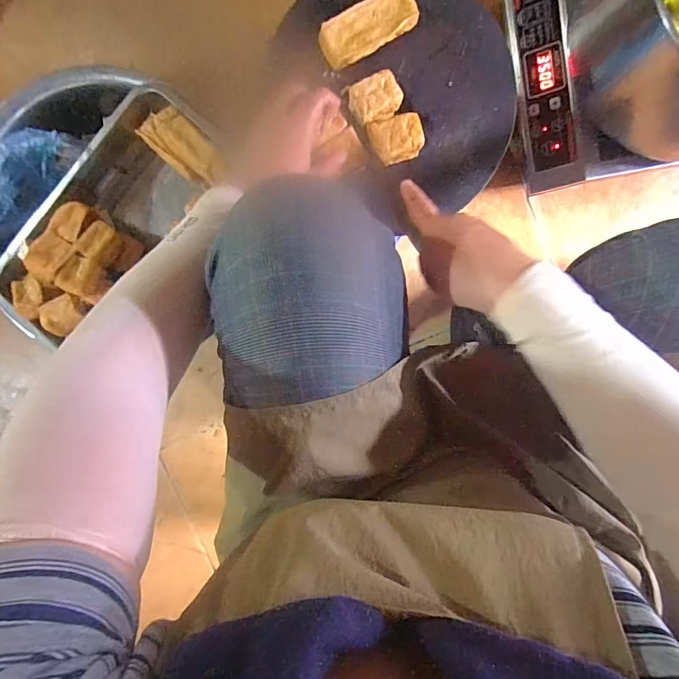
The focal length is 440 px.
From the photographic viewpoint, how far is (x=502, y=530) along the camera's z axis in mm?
232

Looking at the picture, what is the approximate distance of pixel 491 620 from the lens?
19.0 centimetres

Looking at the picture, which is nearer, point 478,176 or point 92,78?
point 478,176

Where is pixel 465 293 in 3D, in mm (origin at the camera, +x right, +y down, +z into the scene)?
(101, -36, 345)

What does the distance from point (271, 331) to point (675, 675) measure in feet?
0.841

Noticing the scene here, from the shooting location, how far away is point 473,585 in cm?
20.4

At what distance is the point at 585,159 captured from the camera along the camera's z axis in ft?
2.185

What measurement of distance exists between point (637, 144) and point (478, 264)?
50.7 cm

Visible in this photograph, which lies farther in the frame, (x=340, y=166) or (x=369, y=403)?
(x=340, y=166)

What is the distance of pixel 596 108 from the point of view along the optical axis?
0.643 m

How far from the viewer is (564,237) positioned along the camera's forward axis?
77.8 cm

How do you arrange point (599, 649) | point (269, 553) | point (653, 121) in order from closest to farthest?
point (599, 649)
point (269, 553)
point (653, 121)

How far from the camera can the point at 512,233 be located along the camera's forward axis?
0.792 m

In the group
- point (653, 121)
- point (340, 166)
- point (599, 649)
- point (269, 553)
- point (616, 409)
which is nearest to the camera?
point (599, 649)

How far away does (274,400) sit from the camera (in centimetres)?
31.2

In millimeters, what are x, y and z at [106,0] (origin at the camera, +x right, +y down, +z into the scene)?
(-418, -607, 821)

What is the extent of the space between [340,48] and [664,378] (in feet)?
1.442

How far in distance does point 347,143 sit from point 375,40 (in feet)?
0.377

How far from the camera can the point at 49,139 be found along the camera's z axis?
25.08 inches

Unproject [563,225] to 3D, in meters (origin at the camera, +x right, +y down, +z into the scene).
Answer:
(0.406, -0.204, 0.778)

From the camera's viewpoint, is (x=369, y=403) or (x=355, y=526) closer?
(x=355, y=526)

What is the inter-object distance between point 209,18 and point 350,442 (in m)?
0.857

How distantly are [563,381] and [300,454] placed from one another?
0.205 meters
